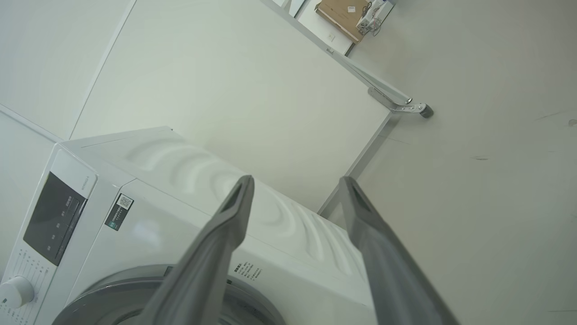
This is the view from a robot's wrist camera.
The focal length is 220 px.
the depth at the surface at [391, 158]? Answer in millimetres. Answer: That's 990 millimetres.
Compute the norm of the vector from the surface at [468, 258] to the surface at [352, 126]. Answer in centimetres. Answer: Estimated: 69.0 centimetres.
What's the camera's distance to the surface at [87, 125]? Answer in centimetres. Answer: Roughly 89.7 centimetres from the viewpoint.
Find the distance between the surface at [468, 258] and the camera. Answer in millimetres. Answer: The depth is 512 millimetres.
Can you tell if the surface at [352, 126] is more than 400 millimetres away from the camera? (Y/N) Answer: Y
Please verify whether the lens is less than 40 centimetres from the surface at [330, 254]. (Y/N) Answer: N
